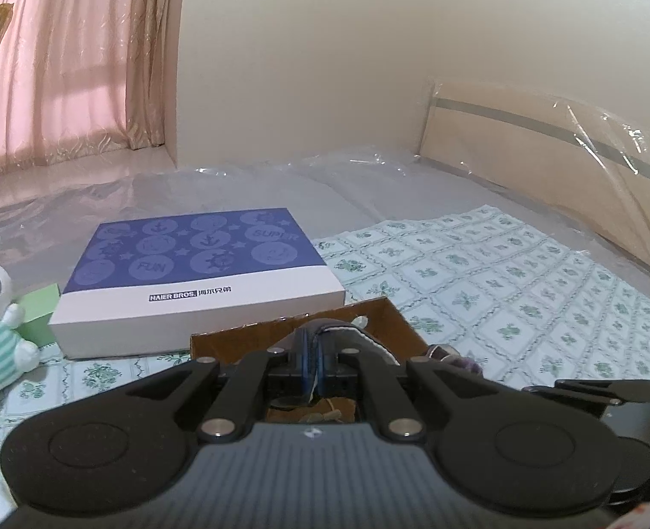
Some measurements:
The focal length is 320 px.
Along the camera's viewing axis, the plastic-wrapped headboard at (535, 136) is 105.4cm out.
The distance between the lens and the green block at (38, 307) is 28.3cm.
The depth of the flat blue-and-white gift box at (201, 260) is 40.1cm.
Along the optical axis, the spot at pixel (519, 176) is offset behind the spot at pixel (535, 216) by 20.4cm.
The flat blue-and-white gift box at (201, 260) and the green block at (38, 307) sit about 24.2cm from each other.
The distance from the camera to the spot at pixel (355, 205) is 80.0cm.
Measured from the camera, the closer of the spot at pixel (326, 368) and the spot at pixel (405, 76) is the spot at pixel (326, 368).
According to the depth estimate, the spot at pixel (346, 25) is 107.1cm from the camera.
